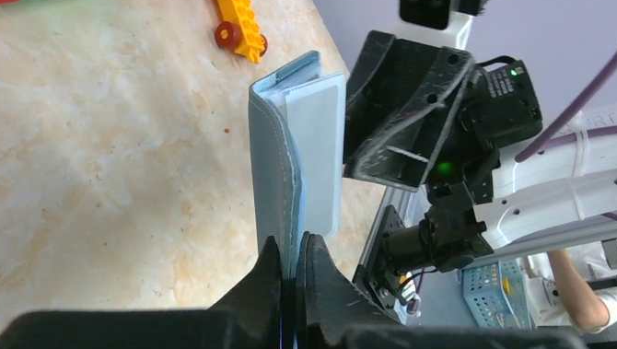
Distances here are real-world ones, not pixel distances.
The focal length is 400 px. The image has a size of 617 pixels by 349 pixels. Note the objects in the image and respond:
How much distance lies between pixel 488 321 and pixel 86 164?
2.831 ft

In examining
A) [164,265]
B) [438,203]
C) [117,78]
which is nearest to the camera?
[164,265]

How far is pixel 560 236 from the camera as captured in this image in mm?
797

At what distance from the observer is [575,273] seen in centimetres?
130.0

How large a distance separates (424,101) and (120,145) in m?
0.215

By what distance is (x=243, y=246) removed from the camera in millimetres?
357

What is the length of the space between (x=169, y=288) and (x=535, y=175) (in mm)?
354

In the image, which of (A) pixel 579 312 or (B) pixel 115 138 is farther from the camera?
(A) pixel 579 312

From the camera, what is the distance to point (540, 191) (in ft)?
1.504

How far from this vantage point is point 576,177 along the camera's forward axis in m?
0.435

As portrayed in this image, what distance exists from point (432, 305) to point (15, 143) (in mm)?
663

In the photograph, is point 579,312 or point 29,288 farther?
point 579,312

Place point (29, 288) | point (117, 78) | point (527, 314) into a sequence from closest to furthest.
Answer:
point (29, 288) → point (117, 78) → point (527, 314)

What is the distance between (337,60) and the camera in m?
0.725

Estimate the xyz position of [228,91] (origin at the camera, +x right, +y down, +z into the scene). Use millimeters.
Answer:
(-83, -86, 417)

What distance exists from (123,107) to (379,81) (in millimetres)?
193

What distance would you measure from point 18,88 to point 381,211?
51.5 cm

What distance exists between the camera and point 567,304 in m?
1.306

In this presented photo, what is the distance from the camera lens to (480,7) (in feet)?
0.935

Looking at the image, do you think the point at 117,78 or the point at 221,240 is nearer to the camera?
the point at 117,78

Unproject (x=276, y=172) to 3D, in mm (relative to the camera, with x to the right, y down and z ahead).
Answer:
(-11, 0, 131)

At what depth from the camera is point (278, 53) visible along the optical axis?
539mm

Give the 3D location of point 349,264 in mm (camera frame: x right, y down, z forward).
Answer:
(52, 117, 510)
